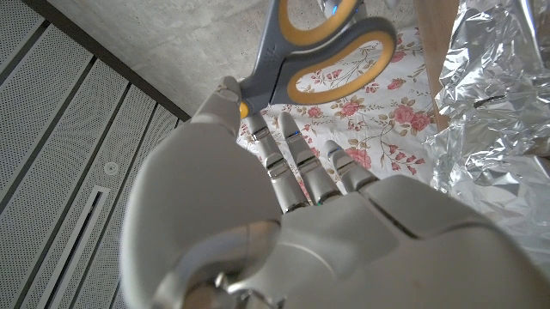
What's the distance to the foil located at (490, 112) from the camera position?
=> ~25.0 cm
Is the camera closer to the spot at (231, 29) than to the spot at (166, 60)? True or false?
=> true
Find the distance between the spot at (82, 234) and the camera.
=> ~99.9 cm
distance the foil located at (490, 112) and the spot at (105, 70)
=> ~160.5 cm
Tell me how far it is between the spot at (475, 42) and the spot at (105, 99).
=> ~154.0 cm
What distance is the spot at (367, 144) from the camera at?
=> ~58.0 cm
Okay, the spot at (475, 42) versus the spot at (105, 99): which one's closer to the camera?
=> the spot at (475, 42)
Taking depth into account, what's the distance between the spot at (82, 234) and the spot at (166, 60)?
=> ~99.4 cm
